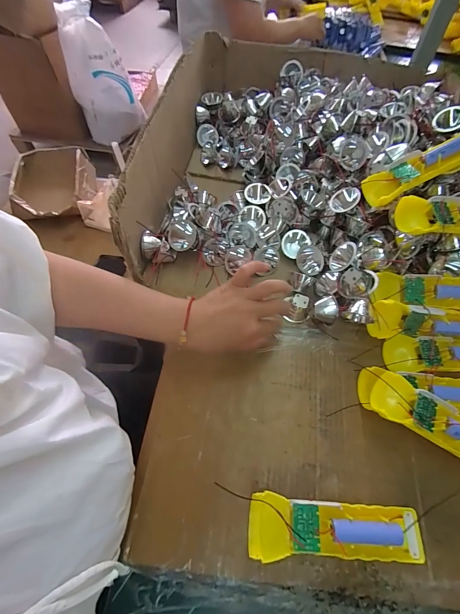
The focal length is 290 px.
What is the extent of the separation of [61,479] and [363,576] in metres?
0.273

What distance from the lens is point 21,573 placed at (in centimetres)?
16.2

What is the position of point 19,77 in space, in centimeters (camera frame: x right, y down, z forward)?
(-81.6, -90.1, 123.6)

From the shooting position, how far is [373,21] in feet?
2.694

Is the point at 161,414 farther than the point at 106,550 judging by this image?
Yes

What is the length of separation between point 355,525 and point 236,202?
0.435 m

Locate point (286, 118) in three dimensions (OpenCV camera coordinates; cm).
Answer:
(10.5, -33.6, 51.1)

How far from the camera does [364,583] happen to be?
244mm

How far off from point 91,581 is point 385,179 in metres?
0.483

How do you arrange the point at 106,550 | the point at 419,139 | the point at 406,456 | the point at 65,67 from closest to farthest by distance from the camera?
the point at 106,550 < the point at 406,456 < the point at 419,139 < the point at 65,67

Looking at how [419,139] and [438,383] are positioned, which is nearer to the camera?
[438,383]

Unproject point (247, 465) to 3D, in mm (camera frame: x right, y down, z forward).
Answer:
(21, 172, 305)

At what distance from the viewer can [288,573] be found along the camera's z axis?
0.840 ft

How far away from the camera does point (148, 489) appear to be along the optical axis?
30.6 centimetres

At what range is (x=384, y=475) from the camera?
0.286m

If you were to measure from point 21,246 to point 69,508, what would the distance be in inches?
8.06

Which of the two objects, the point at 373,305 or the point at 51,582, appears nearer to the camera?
the point at 51,582

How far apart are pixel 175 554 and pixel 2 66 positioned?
65.78 inches

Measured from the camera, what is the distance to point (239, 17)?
745 millimetres

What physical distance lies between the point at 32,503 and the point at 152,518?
15.5cm

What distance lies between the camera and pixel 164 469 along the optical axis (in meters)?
0.314

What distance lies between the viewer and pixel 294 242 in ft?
1.456

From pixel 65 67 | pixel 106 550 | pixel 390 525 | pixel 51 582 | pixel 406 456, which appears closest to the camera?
pixel 51 582
